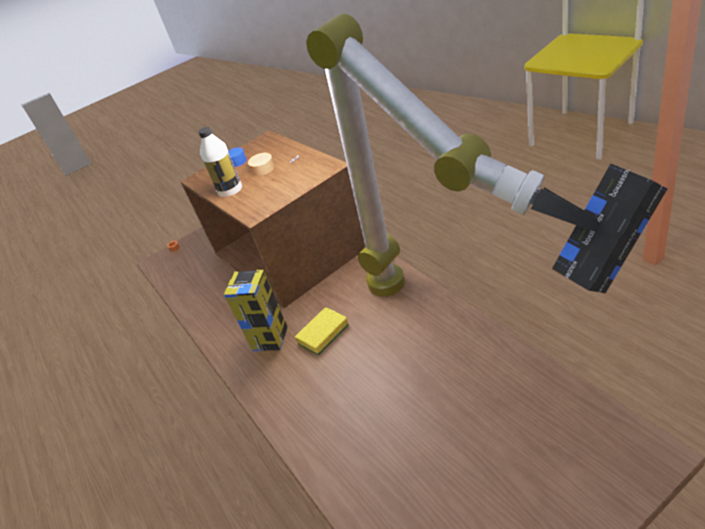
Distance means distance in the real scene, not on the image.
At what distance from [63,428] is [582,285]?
7.348 feet

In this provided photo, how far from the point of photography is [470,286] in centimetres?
249.0

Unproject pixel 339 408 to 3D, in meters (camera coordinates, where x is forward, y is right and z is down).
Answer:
(1.194, -0.026, 0.296)

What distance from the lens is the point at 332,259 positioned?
1510mm

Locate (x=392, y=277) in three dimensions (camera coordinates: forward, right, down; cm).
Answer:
(140.8, 9.7, 3.1)

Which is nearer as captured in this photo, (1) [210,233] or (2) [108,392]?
(1) [210,233]

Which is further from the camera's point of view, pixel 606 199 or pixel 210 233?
pixel 210 233

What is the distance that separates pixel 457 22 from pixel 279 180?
2595 millimetres

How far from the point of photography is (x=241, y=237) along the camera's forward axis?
5.698ft

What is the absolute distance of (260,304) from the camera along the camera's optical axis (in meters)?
1.268

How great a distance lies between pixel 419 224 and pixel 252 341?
1696 mm

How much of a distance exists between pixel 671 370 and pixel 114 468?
2027mm

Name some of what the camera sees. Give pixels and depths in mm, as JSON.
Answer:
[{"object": "cap", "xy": [237, 156], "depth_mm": 1535}, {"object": "box", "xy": [616, 232], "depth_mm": 911}]

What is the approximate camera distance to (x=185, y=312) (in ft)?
5.070

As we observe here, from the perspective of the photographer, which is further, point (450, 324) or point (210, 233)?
point (210, 233)

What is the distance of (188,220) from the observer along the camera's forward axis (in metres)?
3.445

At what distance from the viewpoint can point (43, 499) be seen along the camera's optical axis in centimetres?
215.6

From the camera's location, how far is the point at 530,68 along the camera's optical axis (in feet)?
9.567
